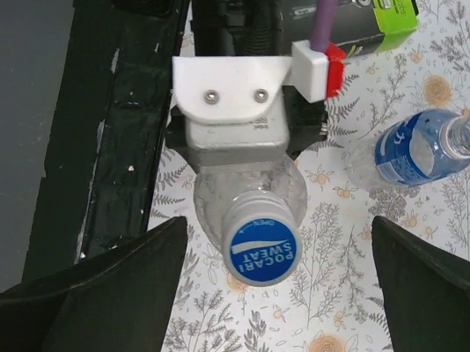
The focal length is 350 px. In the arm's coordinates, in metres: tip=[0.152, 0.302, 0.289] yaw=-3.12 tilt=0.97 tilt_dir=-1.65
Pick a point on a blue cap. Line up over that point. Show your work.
Blue cap: at (260, 247)
Where the gripper would land: (278, 225)
Gap right in the image ≈ -0.010 m
Gap up in the image ≈ -0.007 m
Image right, in the arm's axes = (cos(yaw), sin(yaw)) = (cos(-3.12), sin(-3.12)) = (-1.000, -0.022)
Image up, in the arm's axes = (-sin(yaw), cos(yaw)) = (0.022, -1.000)
Move = gap right · image right + gap up · image up = -0.010 · (-1.000, -0.022) + (-0.007) · (0.022, -1.000) = (0.010, 0.007) m
Target = tip + move = (0.152, 0.302) + (0.010, 0.007) = (0.162, 0.309) m
Length of the move = √(0.010² + 0.007²) = 0.012 m
Lined up before the move (within 0.02 m)? 0.012 < 0.02, so yes
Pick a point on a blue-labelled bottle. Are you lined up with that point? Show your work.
Blue-labelled bottle: at (418, 146)
Where the gripper would land: (278, 225)
Gap right in the image ≈ 0.124 m
Gap up in the image ≈ 0.058 m
Image right, in the arm's axes = (cos(yaw), sin(yaw)) = (cos(-3.12), sin(-3.12)) = (-1.000, -0.022)
Image up, in the arm's axes = (-sin(yaw), cos(yaw)) = (0.022, -1.000)
Move = gap right · image right + gap up · image up = 0.124 · (-1.000, -0.022) + 0.058 · (0.022, -1.000) = (-0.123, -0.061) m
Target = tip + move = (0.152, 0.302) + (-0.123, -0.061) = (0.029, 0.241) m
Length of the move = √((-0.123)² + (-0.061)²) = 0.137 m
Lined up (within 0.02 m)? 0.137 ≥ 0.02, so no
